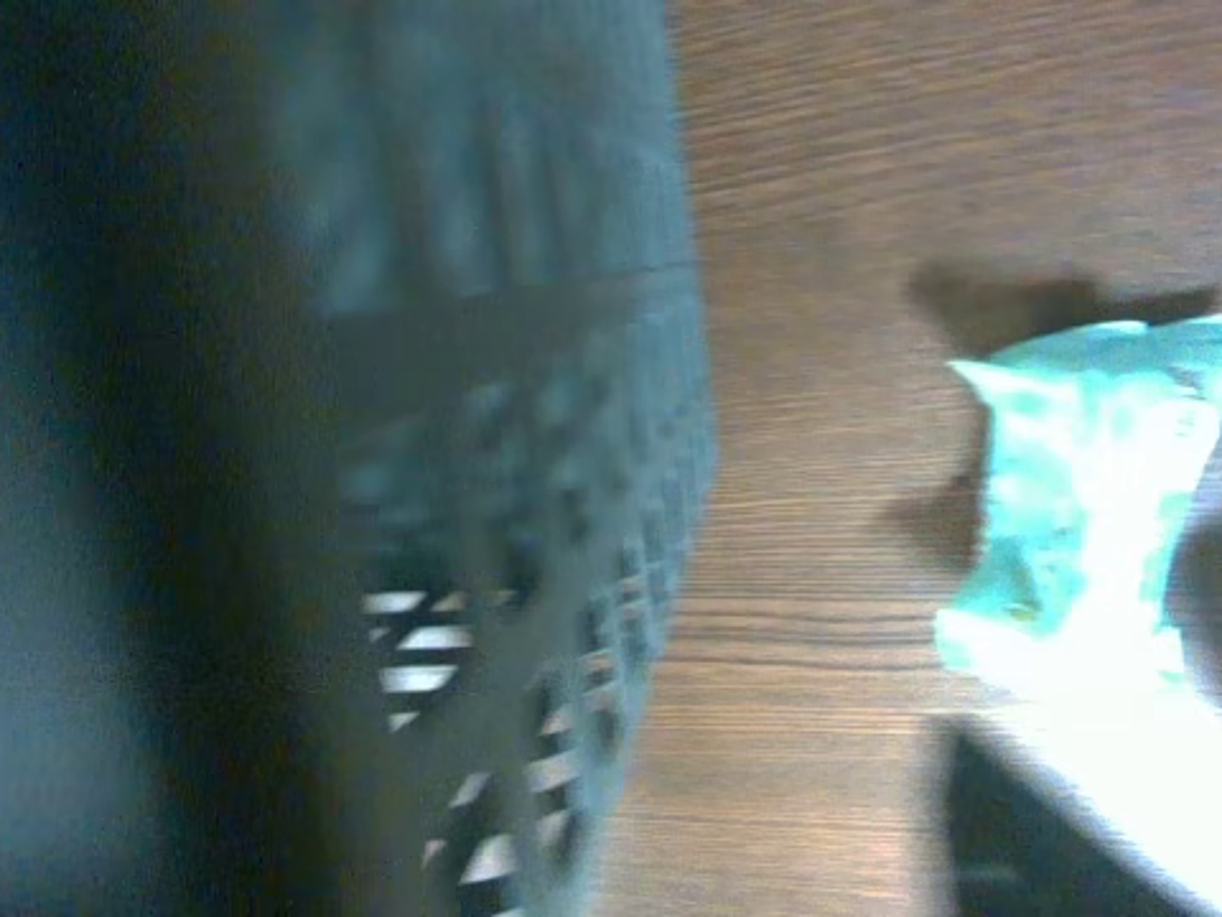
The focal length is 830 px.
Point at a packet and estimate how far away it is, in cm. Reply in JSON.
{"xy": [1108, 393], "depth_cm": 23.1}
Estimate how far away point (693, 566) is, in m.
0.320
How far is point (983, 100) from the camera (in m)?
0.255
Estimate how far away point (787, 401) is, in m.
0.294
